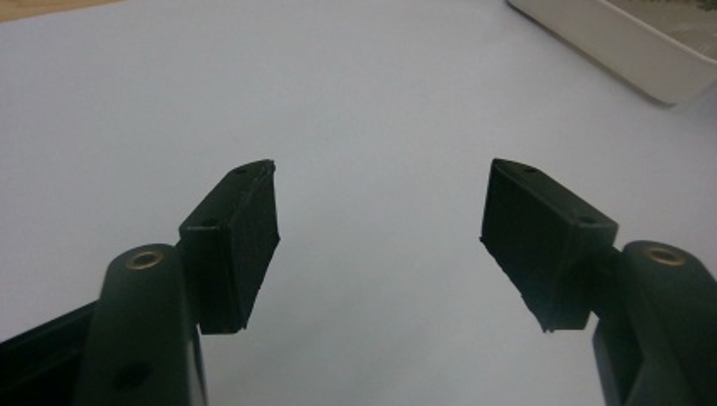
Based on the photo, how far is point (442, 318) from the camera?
0.194 m

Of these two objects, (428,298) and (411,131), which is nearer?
(428,298)

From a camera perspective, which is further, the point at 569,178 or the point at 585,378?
the point at 569,178

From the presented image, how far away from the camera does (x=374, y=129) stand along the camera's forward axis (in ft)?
0.879

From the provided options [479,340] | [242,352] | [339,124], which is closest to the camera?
[242,352]

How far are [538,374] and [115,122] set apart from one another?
288 millimetres

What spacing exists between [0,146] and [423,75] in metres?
0.293

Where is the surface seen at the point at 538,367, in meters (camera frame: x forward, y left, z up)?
(0.187, -0.092, -0.084)

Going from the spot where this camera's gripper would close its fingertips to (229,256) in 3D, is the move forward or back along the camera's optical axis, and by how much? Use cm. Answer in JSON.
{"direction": "back", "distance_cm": 3.2}

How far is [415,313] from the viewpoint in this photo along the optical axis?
19.3 cm

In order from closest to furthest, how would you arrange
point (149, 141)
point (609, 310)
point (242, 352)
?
point (609, 310) → point (242, 352) → point (149, 141)

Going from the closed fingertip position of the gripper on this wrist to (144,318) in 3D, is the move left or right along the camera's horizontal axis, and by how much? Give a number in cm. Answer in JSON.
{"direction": "left", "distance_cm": 3.9}

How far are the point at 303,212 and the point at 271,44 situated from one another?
17.1 centimetres

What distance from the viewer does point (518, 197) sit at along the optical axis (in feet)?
0.299

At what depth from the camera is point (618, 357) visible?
0.213 feet

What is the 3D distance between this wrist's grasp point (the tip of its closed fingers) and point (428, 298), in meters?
0.112

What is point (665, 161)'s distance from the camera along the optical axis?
300mm

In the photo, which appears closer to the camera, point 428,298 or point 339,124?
point 428,298

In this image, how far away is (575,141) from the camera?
0.975ft

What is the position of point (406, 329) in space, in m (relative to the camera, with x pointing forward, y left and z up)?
(0.187, -0.025, -0.064)

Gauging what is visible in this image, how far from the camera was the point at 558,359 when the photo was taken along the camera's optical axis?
0.191 metres

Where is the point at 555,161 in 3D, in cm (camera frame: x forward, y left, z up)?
(27.9, -15.0, 3.2)

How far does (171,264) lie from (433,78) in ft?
0.953

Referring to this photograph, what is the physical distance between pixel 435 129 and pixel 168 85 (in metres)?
0.197

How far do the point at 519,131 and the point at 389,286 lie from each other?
180 mm

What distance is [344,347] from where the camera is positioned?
0.177m

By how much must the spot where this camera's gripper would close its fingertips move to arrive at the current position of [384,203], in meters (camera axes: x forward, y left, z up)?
(0.123, -0.012, -0.005)
